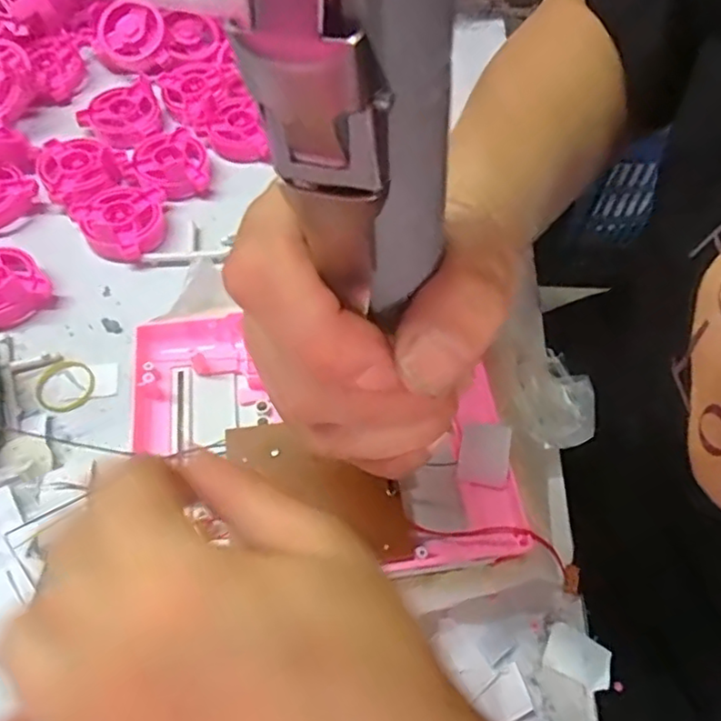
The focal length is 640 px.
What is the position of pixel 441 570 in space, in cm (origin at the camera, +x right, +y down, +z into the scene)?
(3.2, 8.4, 25.1)

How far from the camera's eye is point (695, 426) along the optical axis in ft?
0.769

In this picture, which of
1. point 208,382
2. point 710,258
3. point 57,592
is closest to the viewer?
point 57,592

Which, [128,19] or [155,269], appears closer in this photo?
[155,269]

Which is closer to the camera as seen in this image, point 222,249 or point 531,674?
point 531,674

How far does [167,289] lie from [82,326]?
51 mm

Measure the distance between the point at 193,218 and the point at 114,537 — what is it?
11.12 inches

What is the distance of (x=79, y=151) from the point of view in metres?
0.415

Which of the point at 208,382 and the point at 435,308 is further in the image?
the point at 208,382

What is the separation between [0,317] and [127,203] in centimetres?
10.0

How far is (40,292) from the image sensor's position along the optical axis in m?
0.358

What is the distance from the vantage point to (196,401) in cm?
30.1

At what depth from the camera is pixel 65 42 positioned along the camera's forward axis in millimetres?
475

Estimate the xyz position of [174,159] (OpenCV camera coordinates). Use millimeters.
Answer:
(-121, -130, 419)

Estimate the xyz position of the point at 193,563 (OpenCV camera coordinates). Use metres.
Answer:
(-0.038, 0.046, 0.142)

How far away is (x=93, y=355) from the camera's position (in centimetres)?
35.2

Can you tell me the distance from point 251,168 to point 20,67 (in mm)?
168

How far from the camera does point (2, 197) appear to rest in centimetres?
38.9

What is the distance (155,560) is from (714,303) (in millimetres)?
195

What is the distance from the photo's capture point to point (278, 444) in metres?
0.280

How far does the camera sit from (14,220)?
395mm

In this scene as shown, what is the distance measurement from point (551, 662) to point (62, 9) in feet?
1.798

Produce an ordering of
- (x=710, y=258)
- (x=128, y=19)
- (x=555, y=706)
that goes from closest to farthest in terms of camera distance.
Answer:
(x=710, y=258), (x=555, y=706), (x=128, y=19)
